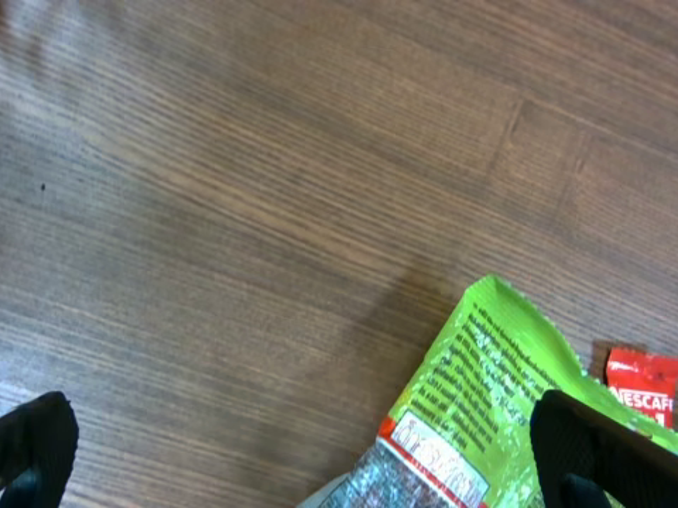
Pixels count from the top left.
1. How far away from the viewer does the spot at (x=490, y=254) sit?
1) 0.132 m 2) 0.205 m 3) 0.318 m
2
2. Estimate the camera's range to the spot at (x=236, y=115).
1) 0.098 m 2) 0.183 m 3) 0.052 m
2
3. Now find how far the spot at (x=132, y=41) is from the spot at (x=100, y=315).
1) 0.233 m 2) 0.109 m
2
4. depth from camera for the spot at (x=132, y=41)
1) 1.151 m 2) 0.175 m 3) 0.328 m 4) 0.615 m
2
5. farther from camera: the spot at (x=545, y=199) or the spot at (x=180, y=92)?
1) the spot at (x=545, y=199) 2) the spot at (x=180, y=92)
1
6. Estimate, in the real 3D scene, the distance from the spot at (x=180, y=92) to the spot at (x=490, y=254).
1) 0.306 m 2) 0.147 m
2
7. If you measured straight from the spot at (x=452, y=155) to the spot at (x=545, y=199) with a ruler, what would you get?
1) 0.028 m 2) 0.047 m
2
